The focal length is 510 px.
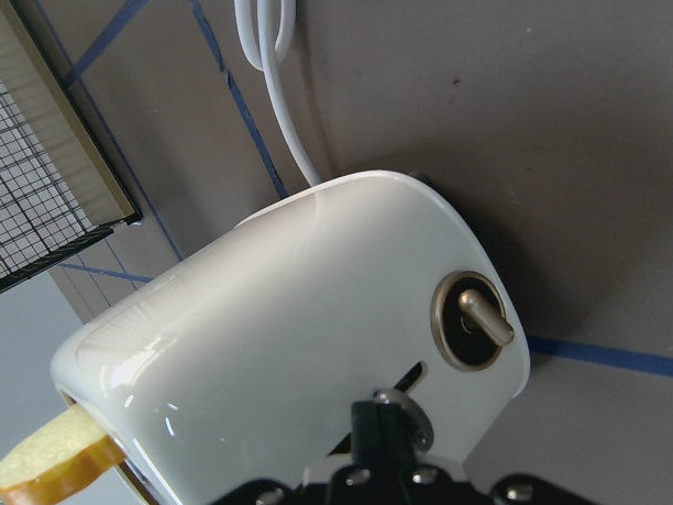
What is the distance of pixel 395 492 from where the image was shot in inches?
4.28

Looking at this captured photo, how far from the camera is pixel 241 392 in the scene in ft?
0.521

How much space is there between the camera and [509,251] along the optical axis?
224mm

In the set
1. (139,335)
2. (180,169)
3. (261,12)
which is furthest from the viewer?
(180,169)

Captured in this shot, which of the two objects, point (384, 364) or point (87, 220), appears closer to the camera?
point (384, 364)

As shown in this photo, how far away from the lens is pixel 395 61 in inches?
8.40

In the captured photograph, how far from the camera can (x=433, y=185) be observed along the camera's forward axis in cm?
23.5

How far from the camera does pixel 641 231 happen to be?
0.586 ft

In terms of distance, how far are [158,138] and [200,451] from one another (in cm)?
32.6

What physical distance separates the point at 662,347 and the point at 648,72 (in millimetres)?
108

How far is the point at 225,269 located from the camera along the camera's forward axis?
20.1 cm

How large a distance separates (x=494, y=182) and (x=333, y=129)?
9.2 cm

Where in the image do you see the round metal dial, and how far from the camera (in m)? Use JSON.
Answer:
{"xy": [471, 324], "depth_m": 0.197}

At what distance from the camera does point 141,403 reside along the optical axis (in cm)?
15.7

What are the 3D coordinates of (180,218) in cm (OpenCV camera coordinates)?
(-14.6, -3.2, 48.0)

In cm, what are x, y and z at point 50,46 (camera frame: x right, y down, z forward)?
(-27.1, -19.5, 48.0)

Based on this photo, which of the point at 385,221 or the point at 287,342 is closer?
the point at 287,342

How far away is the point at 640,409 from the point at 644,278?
70mm
